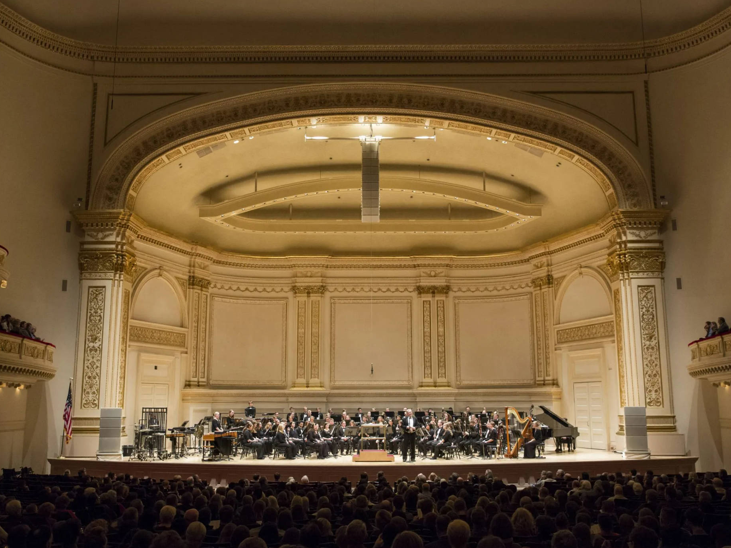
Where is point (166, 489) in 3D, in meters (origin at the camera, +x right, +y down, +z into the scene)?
(-2.39, 2.58, 8.12)

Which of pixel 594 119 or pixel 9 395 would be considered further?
pixel 594 119

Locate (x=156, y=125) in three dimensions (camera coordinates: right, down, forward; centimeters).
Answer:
(-484, -344, 1566)

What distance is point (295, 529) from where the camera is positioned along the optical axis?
15.1ft

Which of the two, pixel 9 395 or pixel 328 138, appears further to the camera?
pixel 328 138

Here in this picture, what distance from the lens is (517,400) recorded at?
20679mm

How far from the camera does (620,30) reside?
15.7 metres

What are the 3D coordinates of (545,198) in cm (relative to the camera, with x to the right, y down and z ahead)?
(536, -225, 1999)

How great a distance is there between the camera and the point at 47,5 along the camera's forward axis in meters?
14.6

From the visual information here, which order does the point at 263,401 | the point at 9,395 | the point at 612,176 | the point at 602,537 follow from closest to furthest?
the point at 602,537, the point at 9,395, the point at 612,176, the point at 263,401

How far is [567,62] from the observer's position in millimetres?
15665

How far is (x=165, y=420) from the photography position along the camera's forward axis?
17.0 m

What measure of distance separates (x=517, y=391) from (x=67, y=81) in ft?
48.8

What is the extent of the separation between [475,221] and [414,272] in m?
2.74

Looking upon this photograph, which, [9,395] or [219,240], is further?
[219,240]

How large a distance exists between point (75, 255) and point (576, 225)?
44.5 ft

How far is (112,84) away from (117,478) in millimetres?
9734

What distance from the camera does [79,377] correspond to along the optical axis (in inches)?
578

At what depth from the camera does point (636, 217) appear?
1513 centimetres

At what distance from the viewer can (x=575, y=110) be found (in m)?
15.5

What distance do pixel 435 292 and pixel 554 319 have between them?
3926mm

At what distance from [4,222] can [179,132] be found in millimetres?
4239

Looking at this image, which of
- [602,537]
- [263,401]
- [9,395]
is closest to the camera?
[602,537]
